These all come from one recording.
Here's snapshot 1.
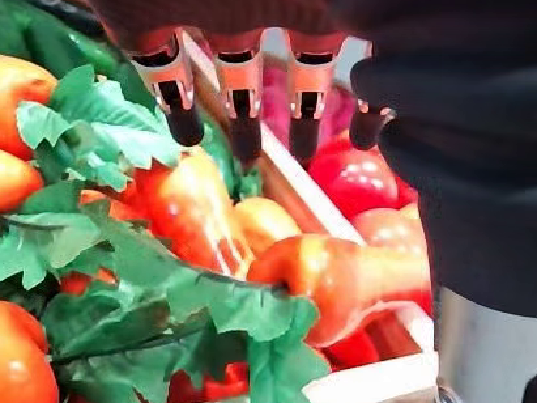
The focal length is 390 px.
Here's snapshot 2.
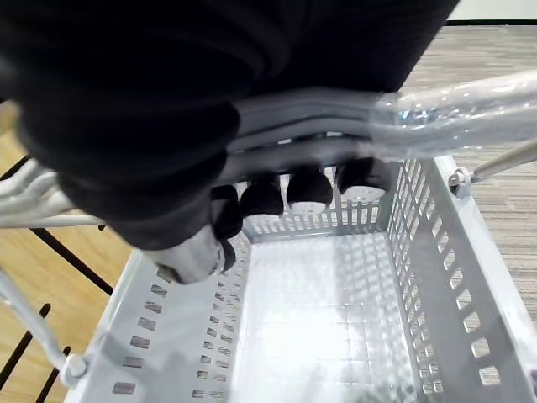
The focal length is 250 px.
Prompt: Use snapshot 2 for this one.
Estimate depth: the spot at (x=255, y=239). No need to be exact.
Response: about 16 inches

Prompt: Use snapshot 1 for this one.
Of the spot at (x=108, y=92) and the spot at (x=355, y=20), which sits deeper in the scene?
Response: the spot at (x=108, y=92)

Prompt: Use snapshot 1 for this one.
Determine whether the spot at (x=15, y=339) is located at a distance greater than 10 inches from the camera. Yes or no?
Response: no

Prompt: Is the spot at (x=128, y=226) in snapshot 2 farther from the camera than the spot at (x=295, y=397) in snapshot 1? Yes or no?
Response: no

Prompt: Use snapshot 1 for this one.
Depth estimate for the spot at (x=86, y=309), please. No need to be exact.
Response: about 5 inches

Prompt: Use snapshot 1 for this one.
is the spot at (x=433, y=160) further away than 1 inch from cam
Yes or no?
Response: yes

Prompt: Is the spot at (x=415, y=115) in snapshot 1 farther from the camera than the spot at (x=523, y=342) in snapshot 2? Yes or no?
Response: no

